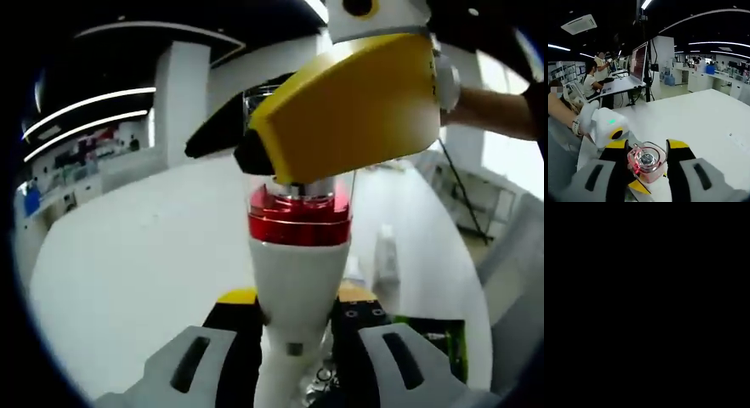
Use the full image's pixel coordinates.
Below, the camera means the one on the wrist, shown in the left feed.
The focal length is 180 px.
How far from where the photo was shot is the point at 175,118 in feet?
6.036

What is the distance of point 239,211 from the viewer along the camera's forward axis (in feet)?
1.141

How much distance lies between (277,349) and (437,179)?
2.129 meters

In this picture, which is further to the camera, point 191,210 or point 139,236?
point 191,210

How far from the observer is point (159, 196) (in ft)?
1.422

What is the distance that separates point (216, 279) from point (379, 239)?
0.208 metres

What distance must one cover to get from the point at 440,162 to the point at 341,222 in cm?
213.5

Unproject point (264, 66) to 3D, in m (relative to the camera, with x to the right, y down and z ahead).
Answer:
(-0.358, -2.131, 2.039)

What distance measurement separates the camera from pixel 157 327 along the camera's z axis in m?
0.110

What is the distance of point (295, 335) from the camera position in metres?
0.081

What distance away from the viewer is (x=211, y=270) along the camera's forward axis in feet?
0.645

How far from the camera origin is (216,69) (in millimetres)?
2340

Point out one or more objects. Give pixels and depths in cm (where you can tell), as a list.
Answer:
- red collar (299, 222): 6.1 cm
- small white bottle (386, 255): 17.9 cm
- white table (145, 255): 20.2 cm
- green box (434, 340)

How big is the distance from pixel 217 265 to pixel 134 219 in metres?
0.284

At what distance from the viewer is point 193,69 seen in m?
1.692

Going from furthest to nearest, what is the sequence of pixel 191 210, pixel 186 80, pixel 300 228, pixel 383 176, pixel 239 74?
1. pixel 239 74
2. pixel 186 80
3. pixel 383 176
4. pixel 191 210
5. pixel 300 228

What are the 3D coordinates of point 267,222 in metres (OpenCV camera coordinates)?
(-0.007, 0.005, 0.062)

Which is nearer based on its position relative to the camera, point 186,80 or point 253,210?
point 253,210
